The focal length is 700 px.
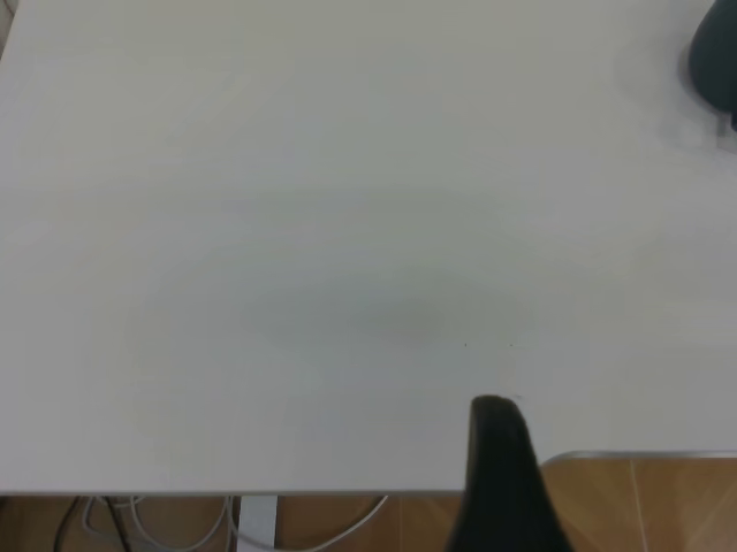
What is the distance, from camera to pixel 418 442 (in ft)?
1.524

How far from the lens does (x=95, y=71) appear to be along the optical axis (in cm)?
59.5

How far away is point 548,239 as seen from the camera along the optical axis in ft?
1.729

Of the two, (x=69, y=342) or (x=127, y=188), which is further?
(x=127, y=188)

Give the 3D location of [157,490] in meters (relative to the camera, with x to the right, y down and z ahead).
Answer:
(-0.140, 0.132, 0.455)

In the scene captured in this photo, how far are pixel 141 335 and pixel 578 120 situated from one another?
37.7 cm

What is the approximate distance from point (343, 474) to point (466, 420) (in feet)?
1.178

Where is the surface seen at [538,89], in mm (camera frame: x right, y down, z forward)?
(134, -162, 586)

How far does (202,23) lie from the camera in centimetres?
61.7

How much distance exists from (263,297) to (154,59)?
0.244 meters

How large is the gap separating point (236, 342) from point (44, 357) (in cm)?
13.1

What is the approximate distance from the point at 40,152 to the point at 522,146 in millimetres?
380

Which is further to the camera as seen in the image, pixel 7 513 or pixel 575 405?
pixel 7 513

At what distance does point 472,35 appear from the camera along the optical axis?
61.1 cm

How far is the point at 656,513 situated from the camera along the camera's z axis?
48.50 inches

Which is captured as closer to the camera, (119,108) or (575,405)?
(575,405)

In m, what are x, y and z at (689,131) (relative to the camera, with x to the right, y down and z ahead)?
(0.249, -0.122, 0.567)

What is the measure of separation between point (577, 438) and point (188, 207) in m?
0.327

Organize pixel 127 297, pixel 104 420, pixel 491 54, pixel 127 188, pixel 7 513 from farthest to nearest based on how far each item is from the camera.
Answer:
pixel 7 513
pixel 491 54
pixel 127 188
pixel 127 297
pixel 104 420

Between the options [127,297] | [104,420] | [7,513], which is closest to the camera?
[104,420]

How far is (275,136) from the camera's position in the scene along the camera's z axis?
0.567 metres

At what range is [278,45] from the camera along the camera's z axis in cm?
60.7

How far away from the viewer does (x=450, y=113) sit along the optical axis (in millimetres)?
577
